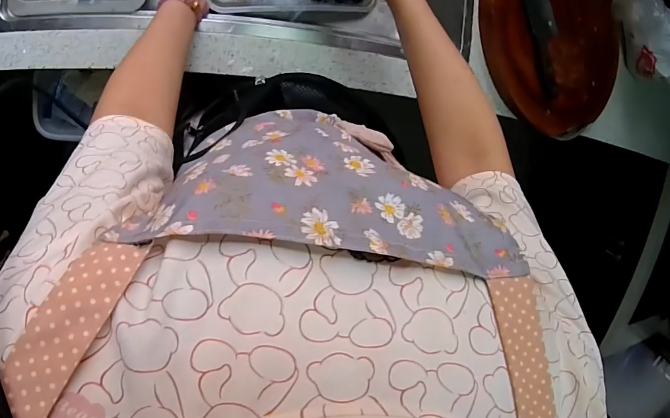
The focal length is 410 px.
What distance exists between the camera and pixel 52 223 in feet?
0.64

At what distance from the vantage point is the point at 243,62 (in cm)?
54.2

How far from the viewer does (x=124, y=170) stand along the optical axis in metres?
0.25

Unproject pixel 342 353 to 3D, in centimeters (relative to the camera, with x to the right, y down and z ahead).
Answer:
(0.6, 6.9, 18.5)

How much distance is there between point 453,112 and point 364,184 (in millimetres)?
194

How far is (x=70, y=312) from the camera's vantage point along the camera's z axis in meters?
0.14

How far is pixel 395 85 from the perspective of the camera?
24.30 inches

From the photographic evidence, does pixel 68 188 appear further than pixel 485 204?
No

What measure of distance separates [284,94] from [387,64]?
186 millimetres

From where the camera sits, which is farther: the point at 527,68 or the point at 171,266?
the point at 527,68

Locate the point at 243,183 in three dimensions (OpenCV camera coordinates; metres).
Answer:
(-0.048, -0.013, 0.209)

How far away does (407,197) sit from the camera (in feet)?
0.79

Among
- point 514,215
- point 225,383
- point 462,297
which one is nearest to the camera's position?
point 225,383

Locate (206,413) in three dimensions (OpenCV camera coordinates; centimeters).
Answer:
(-4.9, 8.7, 14.8)

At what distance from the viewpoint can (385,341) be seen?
0.19 metres

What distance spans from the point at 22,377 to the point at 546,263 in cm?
34.3

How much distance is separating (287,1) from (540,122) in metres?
0.52

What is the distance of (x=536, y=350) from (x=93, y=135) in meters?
0.35

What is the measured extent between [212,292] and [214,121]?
302 mm

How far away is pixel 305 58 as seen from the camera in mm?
570

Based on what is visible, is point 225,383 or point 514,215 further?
point 514,215

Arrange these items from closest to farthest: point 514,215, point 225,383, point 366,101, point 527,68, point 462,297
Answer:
point 225,383 < point 462,297 < point 514,215 < point 366,101 < point 527,68

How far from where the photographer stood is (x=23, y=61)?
427mm
